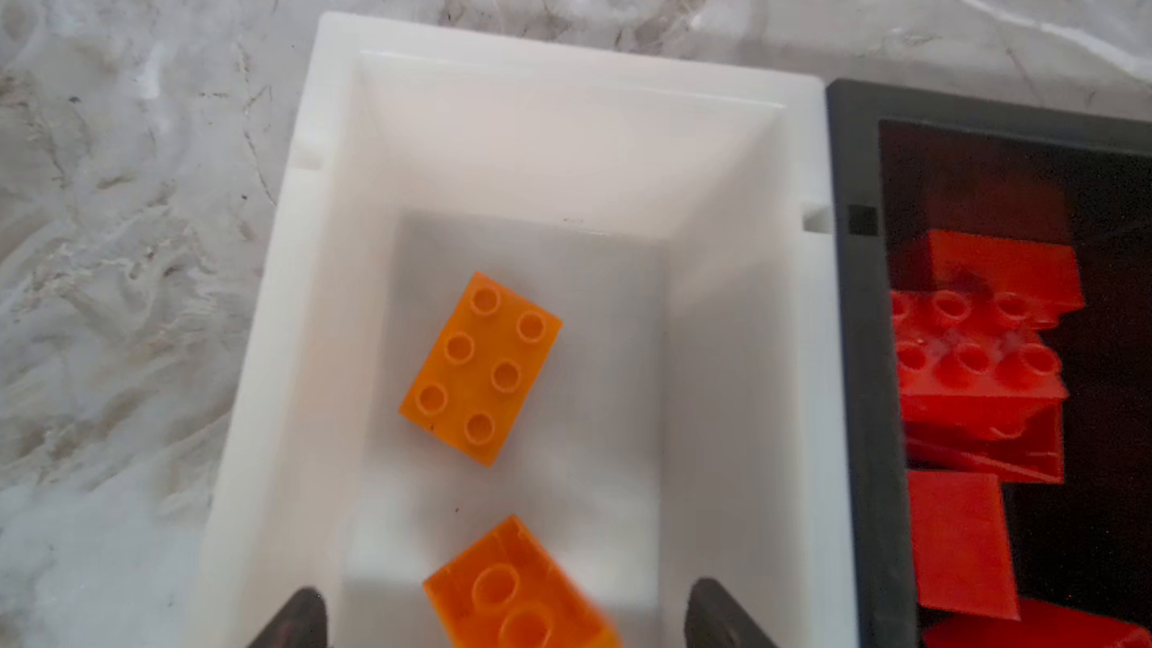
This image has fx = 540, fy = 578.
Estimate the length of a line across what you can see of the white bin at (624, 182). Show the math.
Real span: about 12.1 cm
Edges: (240, 379), (846, 459)
Span in the image = sqrt((846 - 240)^2 + (459 - 379)^2) = 611 px
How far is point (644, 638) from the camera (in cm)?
16.7
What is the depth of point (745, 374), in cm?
13.1
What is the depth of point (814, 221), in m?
0.122
